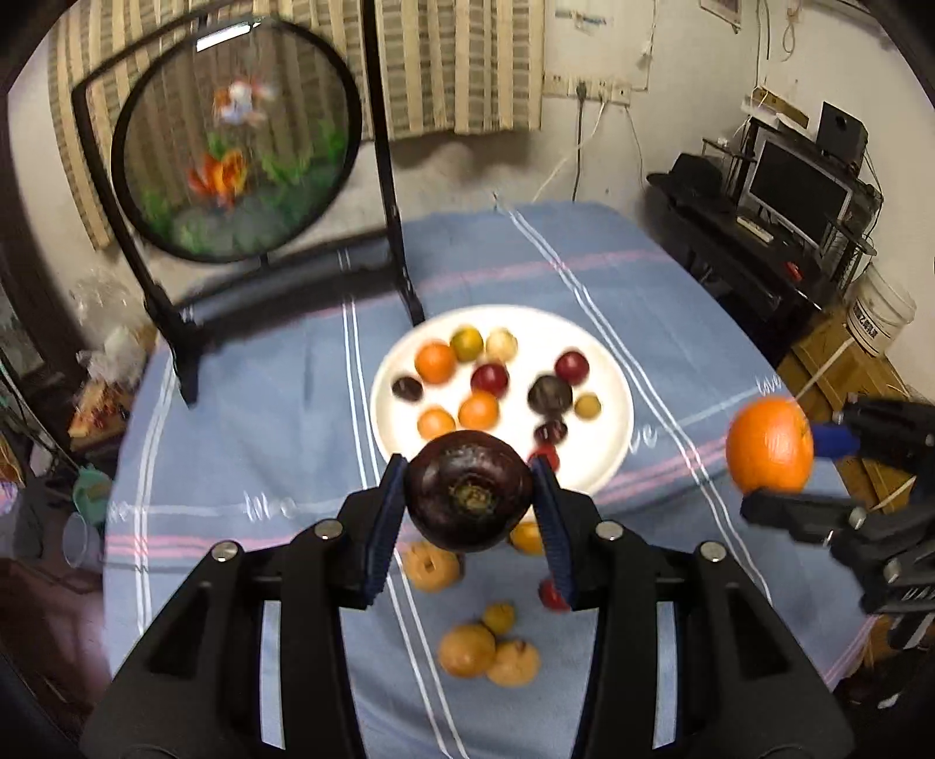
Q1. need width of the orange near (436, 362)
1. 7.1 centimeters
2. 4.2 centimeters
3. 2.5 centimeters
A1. 2. 4.2 centimeters

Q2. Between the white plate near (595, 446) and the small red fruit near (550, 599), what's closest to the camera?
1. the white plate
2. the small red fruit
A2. 2. the small red fruit

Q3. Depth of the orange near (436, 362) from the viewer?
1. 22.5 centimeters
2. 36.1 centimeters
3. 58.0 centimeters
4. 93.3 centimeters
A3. 2. 36.1 centimeters

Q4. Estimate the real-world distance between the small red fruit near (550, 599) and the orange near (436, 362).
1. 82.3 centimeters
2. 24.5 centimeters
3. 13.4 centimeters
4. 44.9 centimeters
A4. 2. 24.5 centimeters

